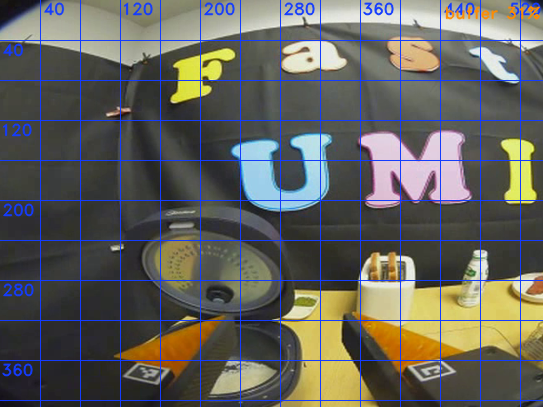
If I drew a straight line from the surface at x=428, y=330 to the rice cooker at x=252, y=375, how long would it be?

roughly 0.439 metres

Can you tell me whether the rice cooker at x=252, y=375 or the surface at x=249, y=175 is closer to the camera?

Closer: the rice cooker at x=252, y=375

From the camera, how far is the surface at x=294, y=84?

About 0.852 metres.

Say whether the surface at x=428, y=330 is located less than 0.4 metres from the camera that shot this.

No

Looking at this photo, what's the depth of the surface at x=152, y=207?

About 1.005 metres from the camera.

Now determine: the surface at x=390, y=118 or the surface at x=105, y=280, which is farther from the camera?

Probably the surface at x=105, y=280.

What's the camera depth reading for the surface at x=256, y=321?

0.400 metres or so.

